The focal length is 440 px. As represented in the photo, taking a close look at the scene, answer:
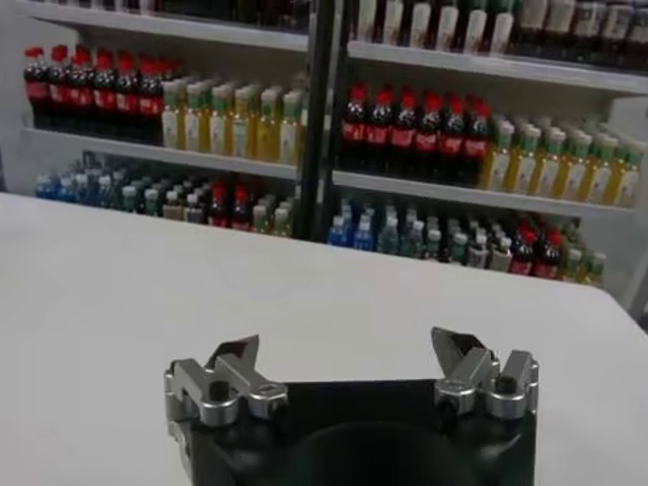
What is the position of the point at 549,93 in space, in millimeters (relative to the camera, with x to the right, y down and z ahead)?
(765, -507, 1457)

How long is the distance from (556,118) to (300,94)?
889 mm

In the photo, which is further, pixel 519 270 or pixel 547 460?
pixel 519 270

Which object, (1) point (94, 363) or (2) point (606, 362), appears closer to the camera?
(1) point (94, 363)

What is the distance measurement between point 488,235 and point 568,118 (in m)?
0.532

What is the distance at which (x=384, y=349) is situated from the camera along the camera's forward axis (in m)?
0.422

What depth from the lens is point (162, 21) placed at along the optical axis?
1.230 m

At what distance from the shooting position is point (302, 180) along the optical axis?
1.232 m

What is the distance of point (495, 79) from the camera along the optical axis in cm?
144.8

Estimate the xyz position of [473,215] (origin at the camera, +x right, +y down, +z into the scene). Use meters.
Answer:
(0.513, -0.093, 1.490)

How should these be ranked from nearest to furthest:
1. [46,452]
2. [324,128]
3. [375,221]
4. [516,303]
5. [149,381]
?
[46,452]
[149,381]
[516,303]
[324,128]
[375,221]

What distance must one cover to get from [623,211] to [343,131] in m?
0.833

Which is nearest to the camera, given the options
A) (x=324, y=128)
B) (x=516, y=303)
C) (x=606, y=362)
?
(x=606, y=362)

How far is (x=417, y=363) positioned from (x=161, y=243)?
0.355 metres

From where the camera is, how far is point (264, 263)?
0.551 meters

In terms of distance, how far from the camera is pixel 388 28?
1195mm

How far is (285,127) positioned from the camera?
1.293 metres

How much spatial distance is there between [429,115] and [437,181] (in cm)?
19.0

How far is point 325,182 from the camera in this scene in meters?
1.270

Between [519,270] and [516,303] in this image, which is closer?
[516,303]

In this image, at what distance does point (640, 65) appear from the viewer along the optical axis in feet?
3.770

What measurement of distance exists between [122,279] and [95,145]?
1057 millimetres

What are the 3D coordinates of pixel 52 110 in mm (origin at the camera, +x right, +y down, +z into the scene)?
(-843, -411, 1378)
